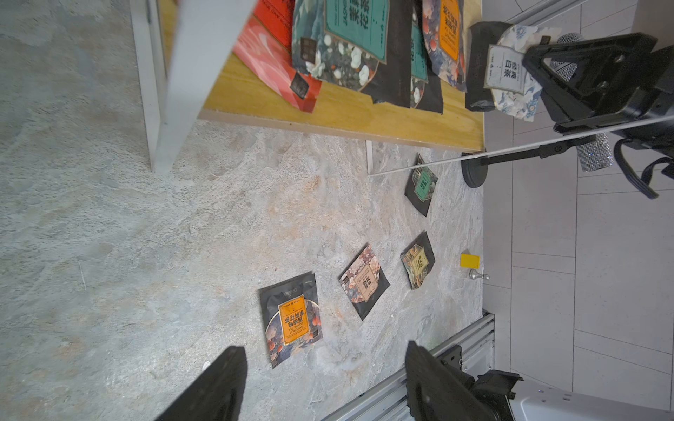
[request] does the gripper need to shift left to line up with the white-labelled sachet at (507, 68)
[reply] No
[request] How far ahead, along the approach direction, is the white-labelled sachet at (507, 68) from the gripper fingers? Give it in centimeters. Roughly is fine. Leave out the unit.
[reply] 22
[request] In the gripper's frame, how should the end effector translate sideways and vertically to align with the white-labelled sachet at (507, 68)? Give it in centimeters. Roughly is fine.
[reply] right 19, up 11
